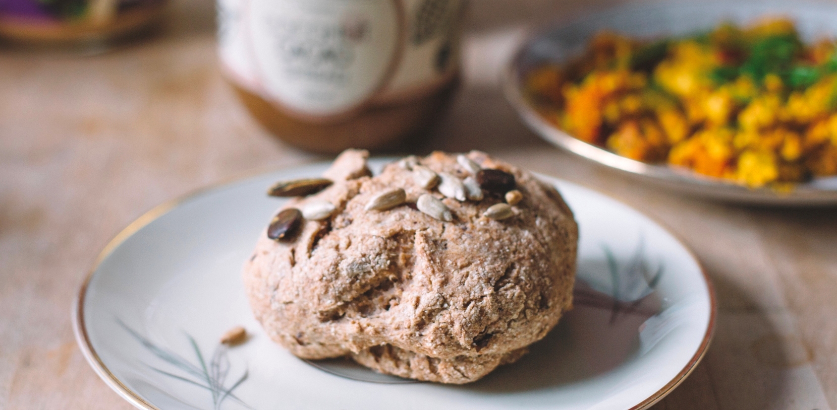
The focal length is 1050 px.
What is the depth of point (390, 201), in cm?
25.6
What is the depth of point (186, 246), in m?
0.295
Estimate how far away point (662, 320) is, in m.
0.264
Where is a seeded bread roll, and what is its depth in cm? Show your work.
Position in the image: (417, 273)
Edge pixels: (246, 285), (575, 261)
Size in pixels = √((575 - 246)² + (285 - 261)²) = 330 px
True size ≈ 7.8 cm
Distance = focal length · true size / size in pixels = 1050 · 7.8 / 330 = 24.8 cm
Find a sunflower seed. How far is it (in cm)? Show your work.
Position in the image: (299, 187)
Edge pixels: (267, 191), (331, 183)
Size in pixels = √((331 - 267)² + (191 - 183)²) = 64 px
True size ≈ 1.6 cm
Distance = focal length · true size / size in pixels = 1050 · 1.6 / 64 = 26.2 cm
